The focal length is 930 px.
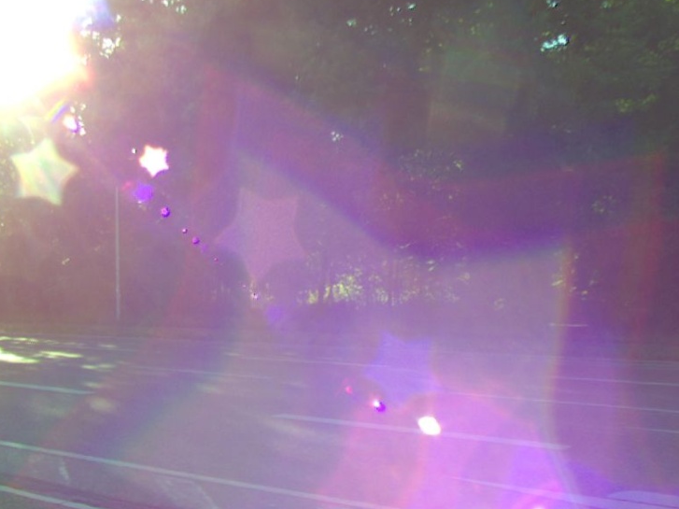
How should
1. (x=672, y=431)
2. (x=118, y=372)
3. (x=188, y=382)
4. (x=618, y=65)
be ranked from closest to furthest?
(x=672, y=431) → (x=188, y=382) → (x=118, y=372) → (x=618, y=65)

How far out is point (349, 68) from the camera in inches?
596

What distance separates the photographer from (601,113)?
15433mm

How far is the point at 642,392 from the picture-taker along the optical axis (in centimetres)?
1271

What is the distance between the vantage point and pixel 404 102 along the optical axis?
52.9 ft

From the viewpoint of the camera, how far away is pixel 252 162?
106ft

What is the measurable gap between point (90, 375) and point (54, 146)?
26586mm

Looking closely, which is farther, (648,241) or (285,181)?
(285,181)

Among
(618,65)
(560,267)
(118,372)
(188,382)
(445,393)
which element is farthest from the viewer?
(560,267)

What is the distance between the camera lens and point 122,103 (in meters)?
21.3

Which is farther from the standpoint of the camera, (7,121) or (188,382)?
(7,121)

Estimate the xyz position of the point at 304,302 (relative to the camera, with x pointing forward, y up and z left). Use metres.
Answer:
(38.10, -1.89, 1.51)

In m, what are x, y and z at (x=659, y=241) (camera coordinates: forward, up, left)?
(22.23, 0.29, -7.13)

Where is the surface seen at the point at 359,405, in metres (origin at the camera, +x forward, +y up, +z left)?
(10.77, -1.69, -0.19)

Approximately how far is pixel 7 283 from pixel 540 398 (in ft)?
97.6

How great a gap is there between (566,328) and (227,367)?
11335 millimetres

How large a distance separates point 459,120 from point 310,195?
1555cm

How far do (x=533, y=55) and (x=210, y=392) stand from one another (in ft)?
25.3

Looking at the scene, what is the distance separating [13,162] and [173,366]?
918 inches

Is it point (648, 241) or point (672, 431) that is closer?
point (672, 431)

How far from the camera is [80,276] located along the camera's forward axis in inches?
1397

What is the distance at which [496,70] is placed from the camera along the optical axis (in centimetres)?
1641

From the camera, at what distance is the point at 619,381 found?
14.3m
